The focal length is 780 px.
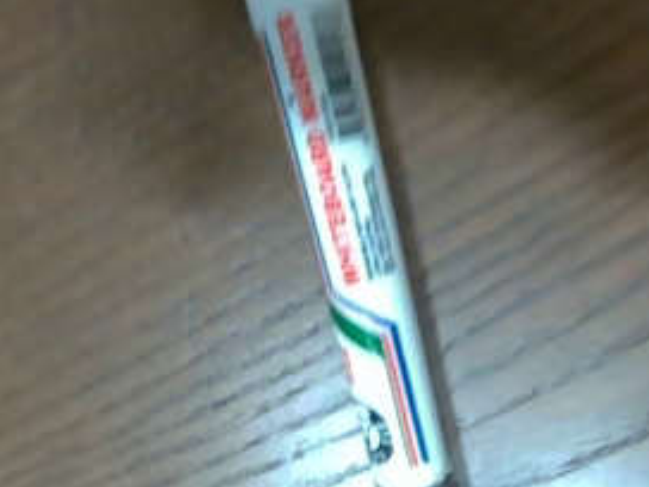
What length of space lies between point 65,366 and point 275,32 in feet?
0.274

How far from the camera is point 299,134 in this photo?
0.418 ft

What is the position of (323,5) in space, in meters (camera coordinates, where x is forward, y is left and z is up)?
(0.123, 0.000, 0.036)

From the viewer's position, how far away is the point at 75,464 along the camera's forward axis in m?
0.168

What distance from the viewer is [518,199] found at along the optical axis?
0.453ft

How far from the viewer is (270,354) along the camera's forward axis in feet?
0.504

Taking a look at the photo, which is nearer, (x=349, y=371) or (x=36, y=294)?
(x=349, y=371)

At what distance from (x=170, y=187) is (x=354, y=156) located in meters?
0.040

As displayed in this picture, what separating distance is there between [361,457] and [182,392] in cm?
3.9

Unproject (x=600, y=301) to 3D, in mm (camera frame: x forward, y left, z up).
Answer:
(140, -51, -11)

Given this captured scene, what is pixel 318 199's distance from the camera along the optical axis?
0.130 metres

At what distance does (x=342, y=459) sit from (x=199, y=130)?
71 mm

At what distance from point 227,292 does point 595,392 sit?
2.90 inches

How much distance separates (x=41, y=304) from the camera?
15.9 cm

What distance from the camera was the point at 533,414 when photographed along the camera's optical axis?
147 mm

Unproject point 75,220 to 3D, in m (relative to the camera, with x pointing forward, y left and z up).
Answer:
(0.154, 0.048, 0.004)

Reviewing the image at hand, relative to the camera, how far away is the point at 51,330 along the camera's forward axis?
0.527 feet

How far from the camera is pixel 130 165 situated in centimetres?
14.9

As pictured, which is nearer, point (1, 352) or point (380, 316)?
point (380, 316)

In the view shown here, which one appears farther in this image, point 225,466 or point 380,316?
point 225,466

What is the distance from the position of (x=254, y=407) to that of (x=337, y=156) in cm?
5.9
